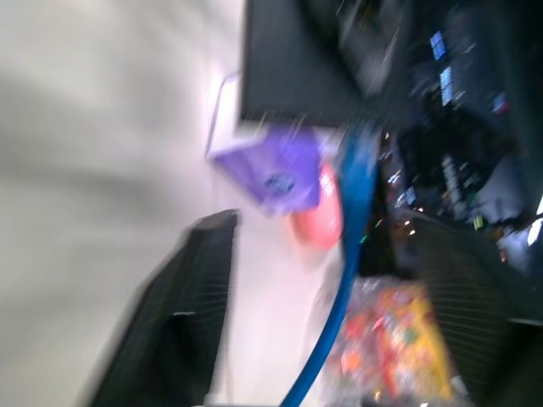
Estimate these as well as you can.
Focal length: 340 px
Estimate the camera's range to point (478,255).
1: 3.6 cm
2: 7.2 cm
3: 14.3 cm
Answer: 2: 7.2 cm
How far is point (180,304) from point (196,147)?
1: 17.0 cm
2: 24.5 cm
Answer: 2: 24.5 cm
How far is point (434,309) located from point (181,317)?
1: 6.2 cm
2: 11.4 cm
Answer: 1: 6.2 cm
camera to point (196,147) distance pls
1: 67.4 cm
2: 19.4 cm
3: 29.4 cm
4: 44.5 cm
Answer: 3: 29.4 cm
Estimate the camera's range to point (417,222).
1: 6.2 cm
2: 13.7 cm
3: 9.2 cm
4: 4.1 cm
Answer: 3: 9.2 cm
